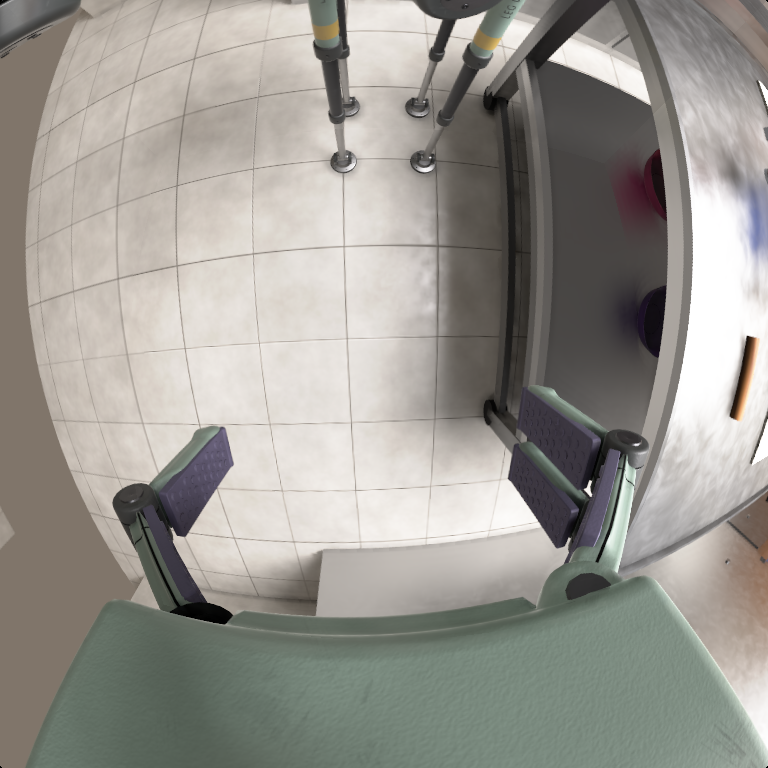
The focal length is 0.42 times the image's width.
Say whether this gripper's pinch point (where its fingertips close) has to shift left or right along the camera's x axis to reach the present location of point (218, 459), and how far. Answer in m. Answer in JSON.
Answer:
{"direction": "left", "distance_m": 0.060}

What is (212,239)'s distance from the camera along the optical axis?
1071 mm

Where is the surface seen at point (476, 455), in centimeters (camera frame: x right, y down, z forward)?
(42.4, 32.8, 143.3)

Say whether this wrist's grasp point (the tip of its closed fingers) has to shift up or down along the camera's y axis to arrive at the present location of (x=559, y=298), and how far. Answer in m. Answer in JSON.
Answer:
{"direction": "up", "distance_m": 0.283}

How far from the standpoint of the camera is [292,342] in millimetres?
1224

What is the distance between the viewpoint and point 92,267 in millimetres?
1033

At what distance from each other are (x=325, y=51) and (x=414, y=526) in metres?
1.791

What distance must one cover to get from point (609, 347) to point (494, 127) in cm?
97.3

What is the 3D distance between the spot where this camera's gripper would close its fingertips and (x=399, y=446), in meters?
1.290

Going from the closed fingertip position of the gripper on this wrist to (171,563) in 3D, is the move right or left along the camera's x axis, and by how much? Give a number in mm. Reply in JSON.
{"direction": "left", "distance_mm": 43}

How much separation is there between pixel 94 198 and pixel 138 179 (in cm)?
29.8

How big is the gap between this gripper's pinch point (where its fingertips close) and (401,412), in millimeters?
1220

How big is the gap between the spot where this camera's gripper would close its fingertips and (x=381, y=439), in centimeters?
126.6

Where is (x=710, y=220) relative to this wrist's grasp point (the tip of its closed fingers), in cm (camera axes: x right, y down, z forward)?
(55.4, -29.9, 17.0)

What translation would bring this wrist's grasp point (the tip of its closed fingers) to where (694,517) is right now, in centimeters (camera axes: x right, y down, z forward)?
(80.7, 32.1, 39.0)

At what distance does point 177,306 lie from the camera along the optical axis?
3.742 ft

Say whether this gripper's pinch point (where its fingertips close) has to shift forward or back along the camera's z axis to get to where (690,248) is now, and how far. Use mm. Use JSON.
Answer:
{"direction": "forward", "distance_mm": 173}

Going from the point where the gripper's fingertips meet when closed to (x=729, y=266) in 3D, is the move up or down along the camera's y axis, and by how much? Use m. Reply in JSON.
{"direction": "up", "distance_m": 0.238}

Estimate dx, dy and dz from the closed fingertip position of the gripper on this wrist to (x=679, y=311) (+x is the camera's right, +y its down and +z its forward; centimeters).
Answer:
(46.1, -13.6, 22.1)

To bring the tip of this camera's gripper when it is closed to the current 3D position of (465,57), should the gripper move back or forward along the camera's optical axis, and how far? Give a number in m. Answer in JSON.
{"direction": "forward", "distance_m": 0.254}
